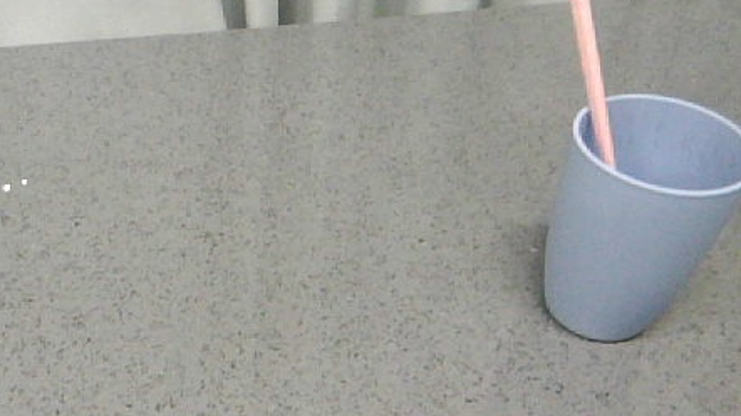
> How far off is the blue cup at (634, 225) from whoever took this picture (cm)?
35.9 centimeters, roughly.
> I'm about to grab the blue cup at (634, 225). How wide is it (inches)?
Just about 2.8 inches.
